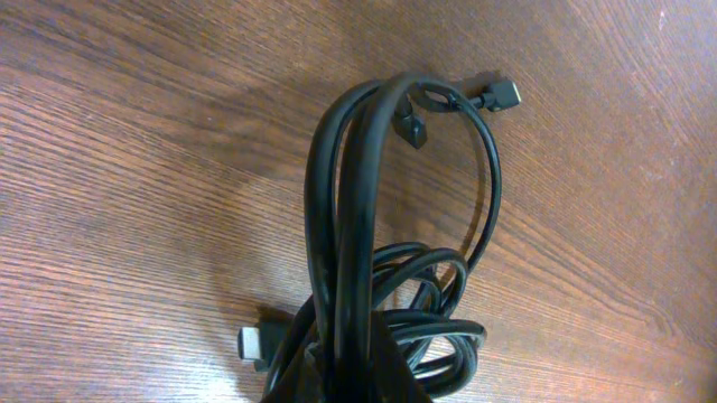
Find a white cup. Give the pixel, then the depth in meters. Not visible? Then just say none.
none
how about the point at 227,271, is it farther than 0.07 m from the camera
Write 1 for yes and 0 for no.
1
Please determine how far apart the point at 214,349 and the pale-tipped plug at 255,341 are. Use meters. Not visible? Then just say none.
roughly 0.018 m
